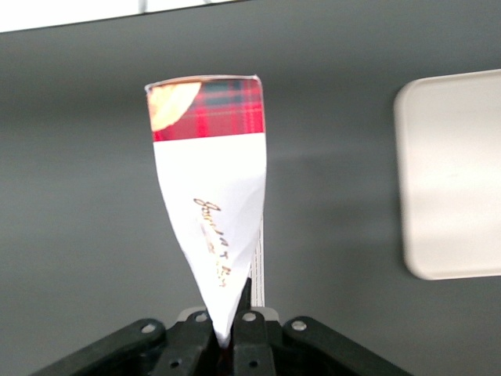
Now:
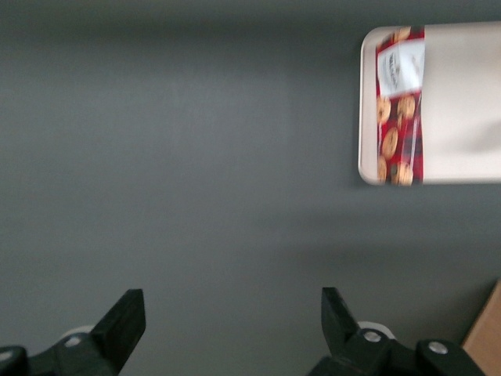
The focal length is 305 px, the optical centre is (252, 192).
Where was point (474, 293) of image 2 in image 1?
out of view
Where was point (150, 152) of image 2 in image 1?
[136, 252]
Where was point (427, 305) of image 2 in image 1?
out of view
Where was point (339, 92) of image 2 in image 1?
[378, 156]
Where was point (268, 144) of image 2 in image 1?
[290, 231]
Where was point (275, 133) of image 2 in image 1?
[298, 216]
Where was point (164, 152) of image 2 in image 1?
[154, 250]
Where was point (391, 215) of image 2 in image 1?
[465, 313]
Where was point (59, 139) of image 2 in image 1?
[18, 242]
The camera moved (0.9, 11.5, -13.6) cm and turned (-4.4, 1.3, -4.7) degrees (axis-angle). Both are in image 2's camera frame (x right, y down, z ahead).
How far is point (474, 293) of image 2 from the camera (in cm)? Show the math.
Match in image 1: out of view, so can't triangulate
Estimated depth: about 58.8 cm
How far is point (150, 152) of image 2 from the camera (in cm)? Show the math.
Match in image 1: (136, 252)
Lens distortion: small
Corrected for the turn = (136, 252) rotated by (4.4, -1.3, 4.7) degrees = (126, 219)
Parallax in y = 219 - 152 = 67 px
Pixels from centre = 219 - 192 = 27 px
Depth = (focal length * move down - pixels from centre * move ahead) / parallax = (305 * 11.5 - 27 * (-13.6)) / 67 = (3507.5 - (-367.2)) / 67 = 3874.7 / 67 = 57.8 cm
